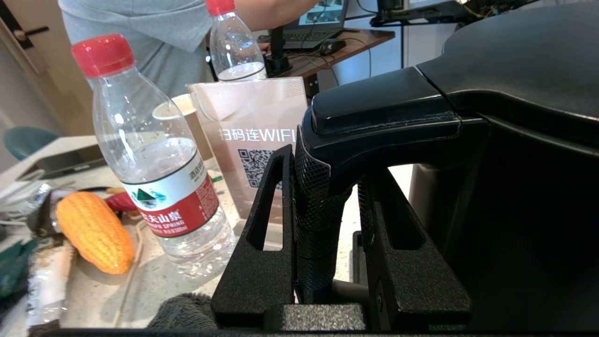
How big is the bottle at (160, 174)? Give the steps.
Physical size ~ 20.6 cm
Edges: (99, 36), (205, 275)
Size in pixels = sqrt((205 - 99)**2 + (275 - 36)**2) = 261 px
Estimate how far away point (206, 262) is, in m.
0.277
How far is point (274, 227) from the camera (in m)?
0.312
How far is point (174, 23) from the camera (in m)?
0.611
